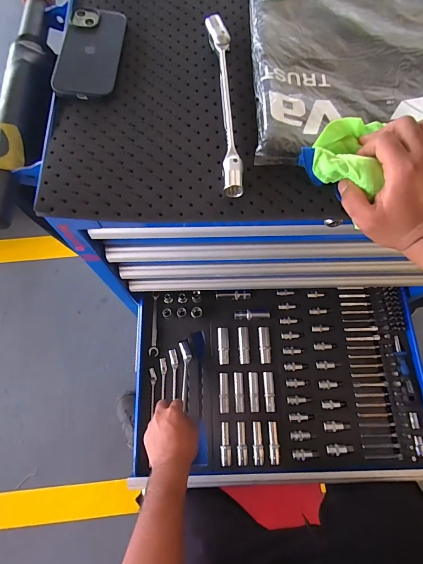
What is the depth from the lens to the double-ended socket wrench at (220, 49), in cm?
40.1
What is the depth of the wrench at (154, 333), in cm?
72.4
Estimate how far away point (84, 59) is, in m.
0.41
